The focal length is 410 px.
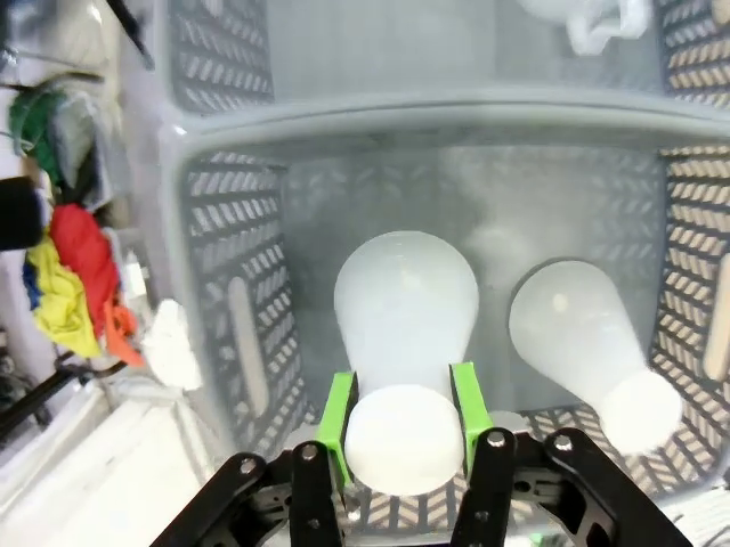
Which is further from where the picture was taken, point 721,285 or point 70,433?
point 70,433

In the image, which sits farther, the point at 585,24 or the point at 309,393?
the point at 309,393

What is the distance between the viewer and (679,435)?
0.225m

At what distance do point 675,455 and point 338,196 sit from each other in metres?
0.304

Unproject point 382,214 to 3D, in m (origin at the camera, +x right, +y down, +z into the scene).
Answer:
(0.010, -0.044, 0.275)

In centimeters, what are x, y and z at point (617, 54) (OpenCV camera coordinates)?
(17.5, -15.8, 22.1)

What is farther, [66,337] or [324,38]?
[66,337]

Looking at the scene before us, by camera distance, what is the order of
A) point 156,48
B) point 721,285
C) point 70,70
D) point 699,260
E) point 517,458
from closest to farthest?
point 517,458, point 156,48, point 721,285, point 699,260, point 70,70

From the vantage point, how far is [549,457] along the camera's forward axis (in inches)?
3.51

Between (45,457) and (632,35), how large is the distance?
1729 millimetres

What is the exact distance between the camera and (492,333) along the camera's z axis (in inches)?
11.41

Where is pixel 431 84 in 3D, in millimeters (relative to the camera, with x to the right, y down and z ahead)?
(41, -126, 246)

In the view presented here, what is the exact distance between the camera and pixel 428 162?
26.1 centimetres

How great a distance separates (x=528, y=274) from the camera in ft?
0.900

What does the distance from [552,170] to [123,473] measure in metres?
1.377

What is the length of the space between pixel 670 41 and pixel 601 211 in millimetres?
142

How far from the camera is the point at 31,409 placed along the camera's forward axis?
1.063m

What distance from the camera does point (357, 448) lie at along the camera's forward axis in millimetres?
110

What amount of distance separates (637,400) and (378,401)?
122 mm

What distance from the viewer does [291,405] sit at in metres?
0.282

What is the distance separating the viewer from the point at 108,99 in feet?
3.606

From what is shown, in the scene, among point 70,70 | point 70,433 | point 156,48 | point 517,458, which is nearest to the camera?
point 517,458

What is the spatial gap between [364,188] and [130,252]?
3.832ft
